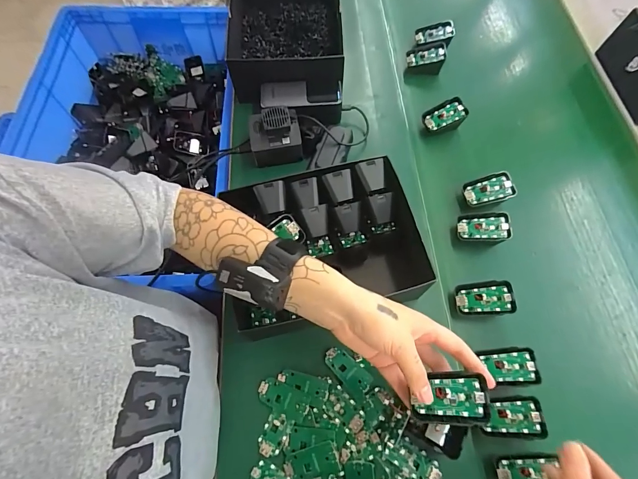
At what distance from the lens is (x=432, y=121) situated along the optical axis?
0.562 m

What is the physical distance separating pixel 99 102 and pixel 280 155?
1.746 feet

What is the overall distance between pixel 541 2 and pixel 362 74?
887 millimetres

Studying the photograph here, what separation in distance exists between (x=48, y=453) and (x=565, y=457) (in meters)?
0.362

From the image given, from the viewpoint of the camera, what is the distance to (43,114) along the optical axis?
693 millimetres

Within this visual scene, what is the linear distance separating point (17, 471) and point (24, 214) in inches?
5.85

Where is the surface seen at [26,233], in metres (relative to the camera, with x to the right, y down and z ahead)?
(-0.192, -0.004, 0.222)

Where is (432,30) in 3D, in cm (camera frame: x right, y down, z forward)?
(21.9, -40.3, 65.2)

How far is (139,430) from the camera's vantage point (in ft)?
0.751

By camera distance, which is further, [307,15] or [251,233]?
[307,15]

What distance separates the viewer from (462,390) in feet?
1.029

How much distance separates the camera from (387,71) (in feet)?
2.086

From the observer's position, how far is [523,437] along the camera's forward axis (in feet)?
1.227

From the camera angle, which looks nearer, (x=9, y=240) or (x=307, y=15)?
(x=9, y=240)

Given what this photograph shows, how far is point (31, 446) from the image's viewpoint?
0.170m

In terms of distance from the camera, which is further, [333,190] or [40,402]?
[333,190]

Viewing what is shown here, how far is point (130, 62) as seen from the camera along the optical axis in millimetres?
837

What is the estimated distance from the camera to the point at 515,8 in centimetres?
110.0

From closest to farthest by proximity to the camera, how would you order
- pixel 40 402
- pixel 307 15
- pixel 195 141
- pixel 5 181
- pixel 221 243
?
1. pixel 40 402
2. pixel 5 181
3. pixel 221 243
4. pixel 307 15
5. pixel 195 141

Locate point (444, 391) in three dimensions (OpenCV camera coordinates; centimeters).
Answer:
(11.6, 14.1, 31.4)

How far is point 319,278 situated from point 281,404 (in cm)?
18.5

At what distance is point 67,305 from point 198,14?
0.785 m

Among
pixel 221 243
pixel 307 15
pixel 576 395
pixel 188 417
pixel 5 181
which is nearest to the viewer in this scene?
pixel 5 181
